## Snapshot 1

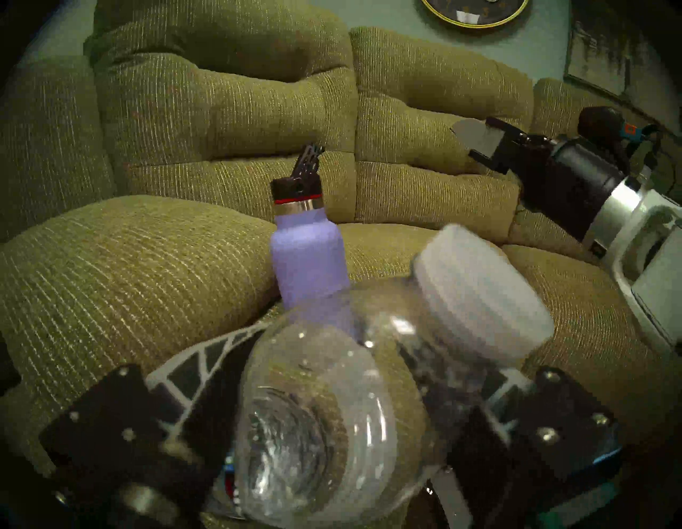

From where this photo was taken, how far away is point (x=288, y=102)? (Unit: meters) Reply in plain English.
The range from the camera to point (x=288, y=102) is 0.608 meters.

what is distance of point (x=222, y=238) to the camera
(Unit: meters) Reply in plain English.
The z-distance from the camera to point (x=222, y=238) is 0.263 meters.

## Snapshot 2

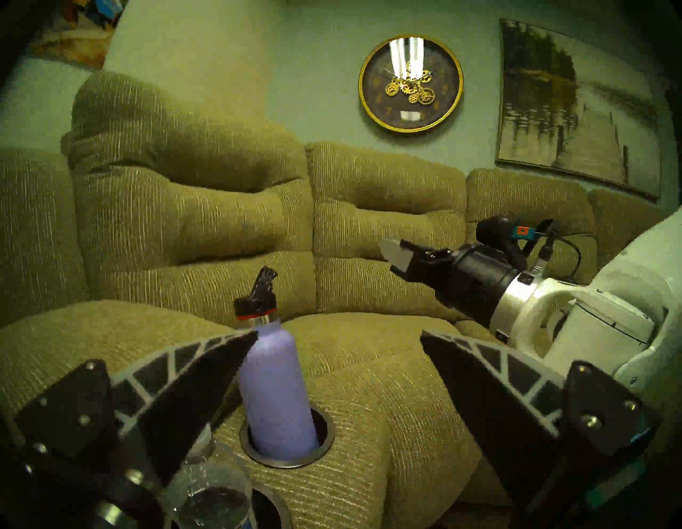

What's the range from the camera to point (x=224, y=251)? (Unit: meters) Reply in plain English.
Point (x=224, y=251) appears at a camera distance of 0.673 meters.

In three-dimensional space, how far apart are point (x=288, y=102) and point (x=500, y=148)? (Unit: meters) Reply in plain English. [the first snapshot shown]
The actual distance between point (x=288, y=102) and point (x=500, y=148) is close to 0.571 meters.

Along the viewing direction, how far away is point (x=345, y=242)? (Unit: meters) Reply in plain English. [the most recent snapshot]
By my estimate, point (x=345, y=242) is 0.949 meters from the camera.

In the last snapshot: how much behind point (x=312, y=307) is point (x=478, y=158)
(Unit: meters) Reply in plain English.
Measured from the camera, point (x=478, y=158) sits behind point (x=312, y=307) by 0.476 meters.

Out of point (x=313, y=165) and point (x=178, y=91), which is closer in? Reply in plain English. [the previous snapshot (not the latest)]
Of point (x=313, y=165) and point (x=178, y=91), the one in front from the camera's view is point (x=313, y=165).

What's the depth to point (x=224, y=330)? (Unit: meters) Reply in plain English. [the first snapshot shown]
Point (x=224, y=330) has a depth from the camera of 0.228 meters.

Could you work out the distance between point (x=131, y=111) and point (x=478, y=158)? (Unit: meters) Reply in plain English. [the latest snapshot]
Point (x=131, y=111) and point (x=478, y=158) are 1.563 meters apart.

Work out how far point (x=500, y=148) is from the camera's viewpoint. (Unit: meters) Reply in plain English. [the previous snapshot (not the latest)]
Point (x=500, y=148) is at a depth of 0.199 meters.

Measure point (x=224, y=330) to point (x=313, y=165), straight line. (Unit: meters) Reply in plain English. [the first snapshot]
As the crow flies, point (x=224, y=330) to point (x=313, y=165) is 0.169 meters.

